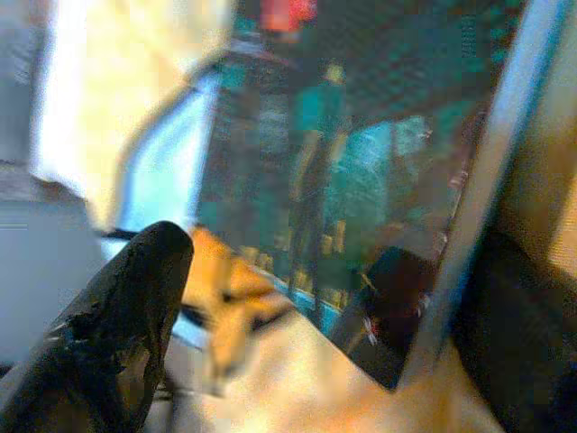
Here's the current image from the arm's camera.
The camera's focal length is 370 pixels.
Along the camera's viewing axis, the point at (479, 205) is 7cm out.
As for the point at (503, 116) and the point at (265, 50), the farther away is the point at (265, 50).
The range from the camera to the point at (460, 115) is 7cm.
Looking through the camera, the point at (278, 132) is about 12cm away.
